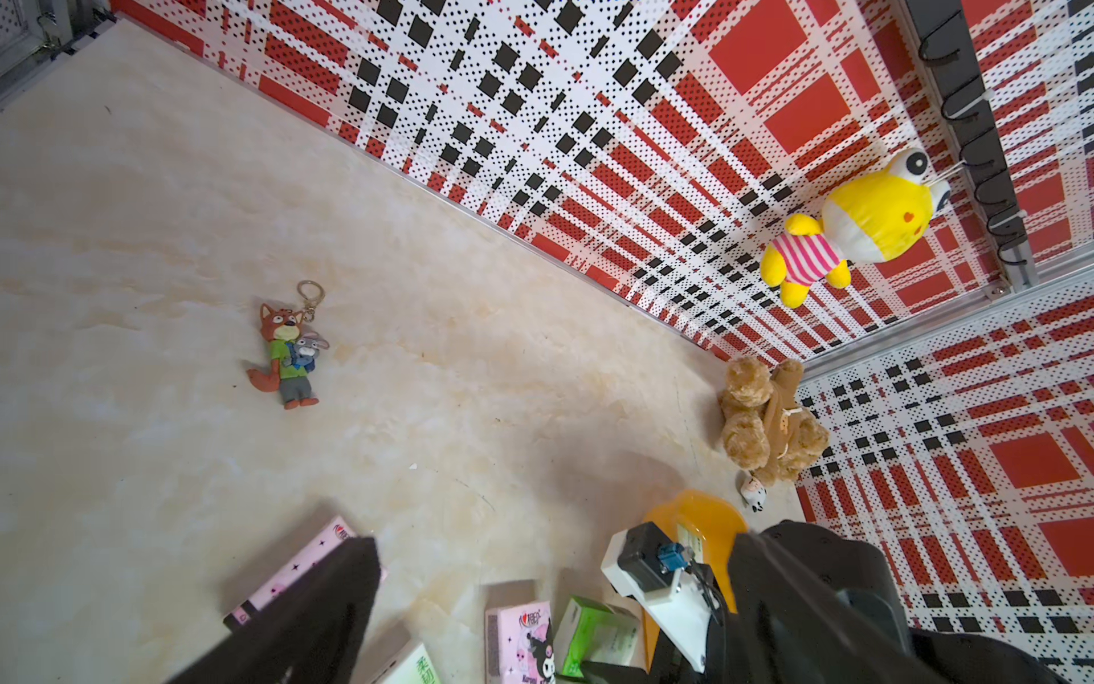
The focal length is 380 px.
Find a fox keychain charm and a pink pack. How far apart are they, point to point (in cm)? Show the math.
Fox keychain charm: at (294, 347), depth ≈ 29.9 cm
Pink pack: at (518, 628), depth ≈ 31.0 cm
Offset across the image ≈ 27.5 cm
Depth offset = 31.0 - 29.9 = 1.1 cm
Total distance = √(offset across the image² + depth offset²) = √(27.5² + 1.1²) = 27.5 cm
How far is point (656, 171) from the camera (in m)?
0.524
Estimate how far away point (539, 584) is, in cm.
36.5
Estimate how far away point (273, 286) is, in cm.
32.4
